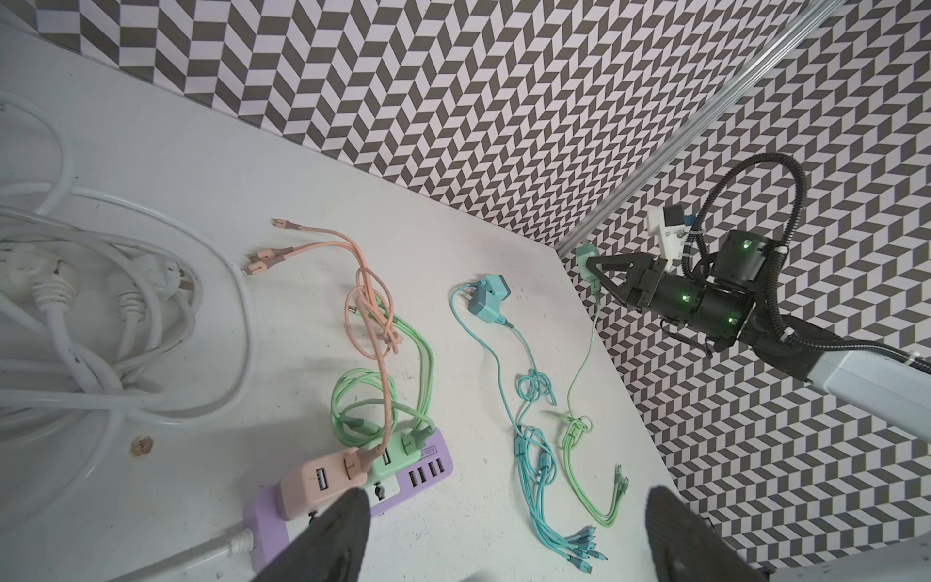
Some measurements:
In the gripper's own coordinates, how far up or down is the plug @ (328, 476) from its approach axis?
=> 3.6 inches down
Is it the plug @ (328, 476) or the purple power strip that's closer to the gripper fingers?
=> The plug
